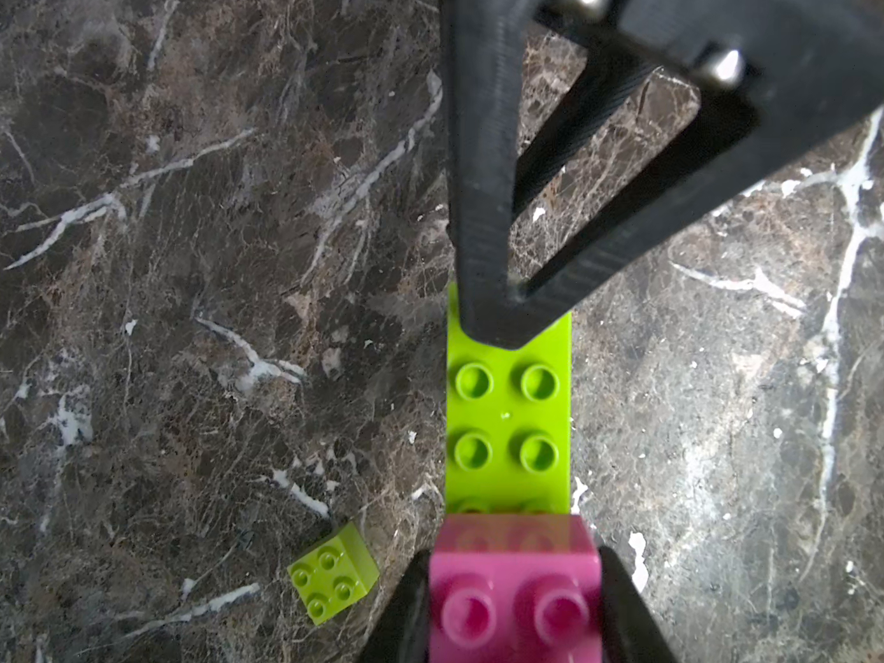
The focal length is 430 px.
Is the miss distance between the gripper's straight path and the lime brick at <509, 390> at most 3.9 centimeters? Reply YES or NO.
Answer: YES
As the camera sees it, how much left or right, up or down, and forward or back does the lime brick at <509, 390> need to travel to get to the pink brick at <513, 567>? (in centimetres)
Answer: right: 0.0, down: 2.7, back: 2.8
